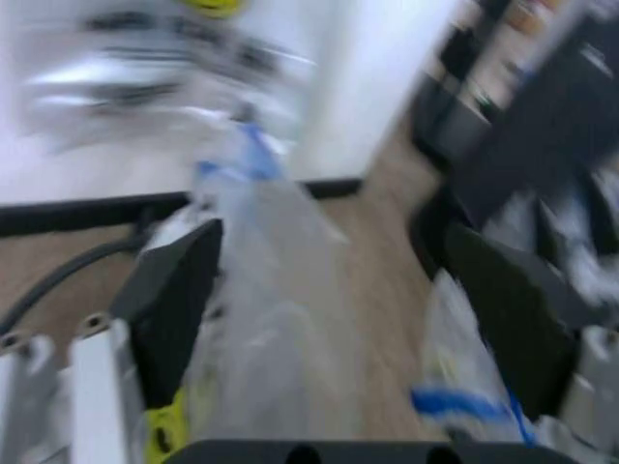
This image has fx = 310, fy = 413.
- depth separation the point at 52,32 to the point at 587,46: 10 in.
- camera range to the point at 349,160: 30 in.
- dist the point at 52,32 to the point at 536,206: 32 in.
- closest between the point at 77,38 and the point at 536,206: The point at 77,38.
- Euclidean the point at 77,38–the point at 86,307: 12 in.
